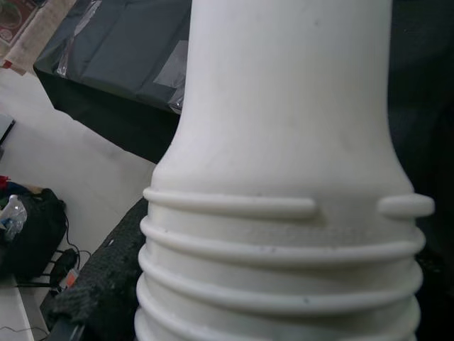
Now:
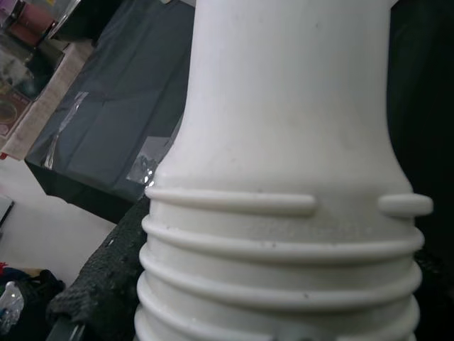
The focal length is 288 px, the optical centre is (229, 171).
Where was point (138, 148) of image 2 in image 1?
[168, 53]
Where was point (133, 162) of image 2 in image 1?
[162, 68]
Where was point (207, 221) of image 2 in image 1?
moved
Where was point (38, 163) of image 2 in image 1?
[49, 70]
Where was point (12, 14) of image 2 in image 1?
out of view
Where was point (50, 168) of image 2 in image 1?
[63, 74]
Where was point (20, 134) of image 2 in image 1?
[25, 43]
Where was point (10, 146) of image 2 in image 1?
[15, 54]
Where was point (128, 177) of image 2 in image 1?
[155, 82]
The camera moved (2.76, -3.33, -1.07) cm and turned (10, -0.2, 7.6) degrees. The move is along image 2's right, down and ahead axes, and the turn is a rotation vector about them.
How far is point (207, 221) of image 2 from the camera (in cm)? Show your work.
In image 1: it moved, so can't triangulate
Estimated depth ≈ 6.0 cm
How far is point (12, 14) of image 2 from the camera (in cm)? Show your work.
In image 1: out of view, so can't triangulate
Estimated depth ≈ 106.9 cm
